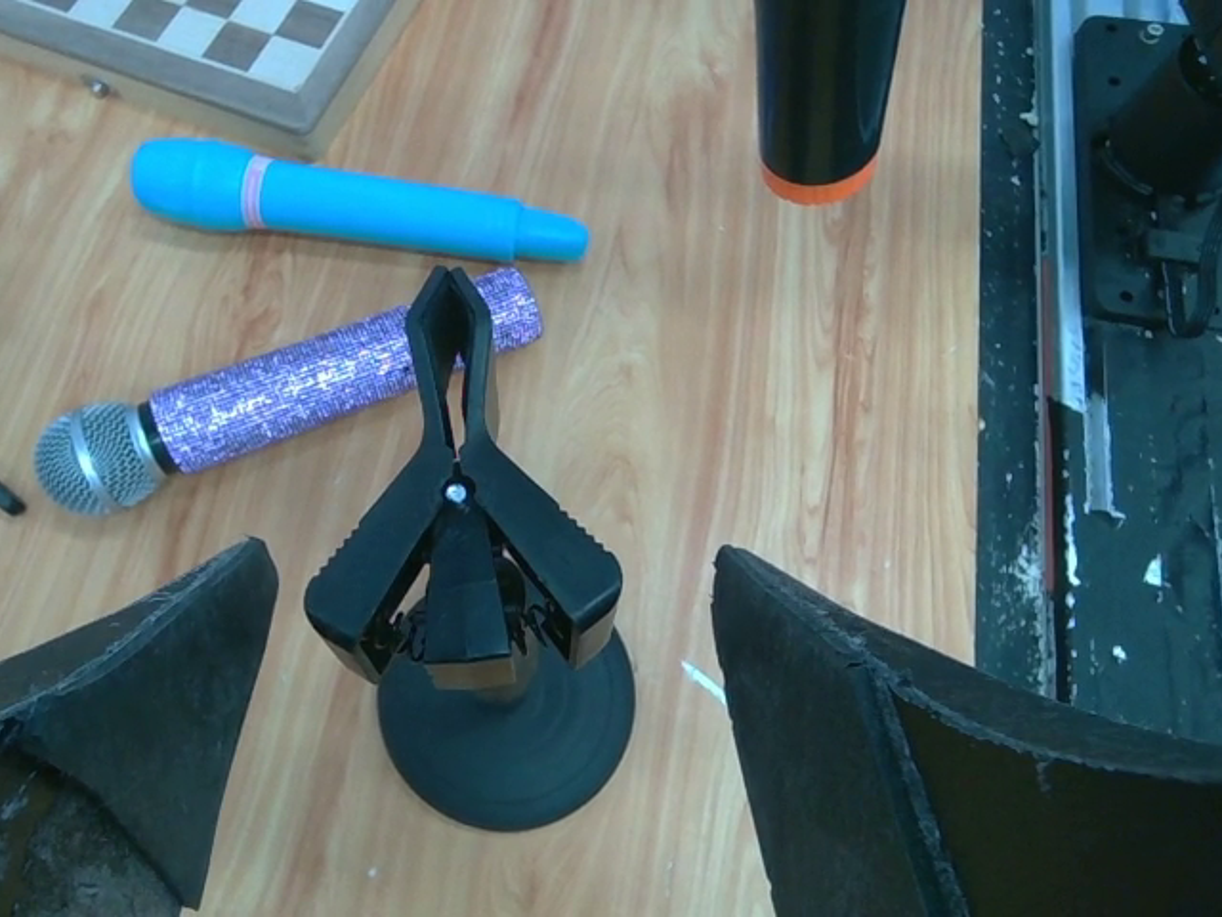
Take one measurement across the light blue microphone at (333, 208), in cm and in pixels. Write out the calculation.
True size ≈ 23.2 cm
Endpoints: (133, 169), (579, 258)
Size in pixels = √((579 − 133)² + (258 − 169)²) = 455 px
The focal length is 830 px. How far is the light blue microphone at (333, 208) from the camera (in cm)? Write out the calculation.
Depth = focal length × true size ÷ size in pixels = 830 × 23.2 ÷ 455 = 42.3 cm
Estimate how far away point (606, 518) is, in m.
0.386
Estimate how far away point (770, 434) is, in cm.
39.8
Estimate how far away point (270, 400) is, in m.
0.375
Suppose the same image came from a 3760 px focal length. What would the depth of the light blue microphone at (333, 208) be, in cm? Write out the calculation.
Depth = focal length × true size ÷ size in pixels = 3760 × 23.2 ÷ 455 = 191.7 cm
